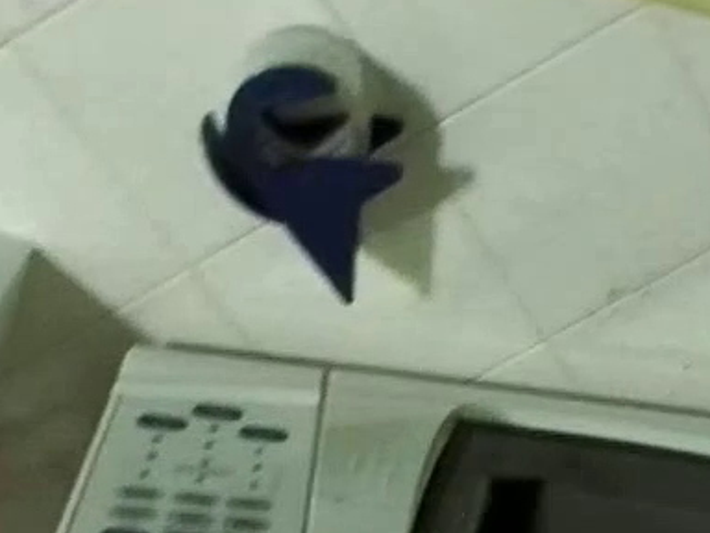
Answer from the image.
Query: What's the z-distance of point x=413, y=143 from the camera? A rough figure will do.
Result: 579 mm
Query: Distance of point x=335, y=208 from camera < 300 mm? (Y/N)
Result: N
Query: Distance of point x=104, y=289 from the lens? A rough figure will do.
Result: 616 mm
Query: Need depth of point x=230, y=321 from the camera. A rough figure will do.
Result: 619 mm
Query: From where this photo was taken, how far away is point x=402, y=417? A rough figure will do.
Result: 554 mm
Query: What distance is point x=601, y=374 from the camera at? A rough figure will do.
Result: 621 mm
Query: Depth estimate for point x=459, y=139, please. A rough figure will do.
Result: 577 mm
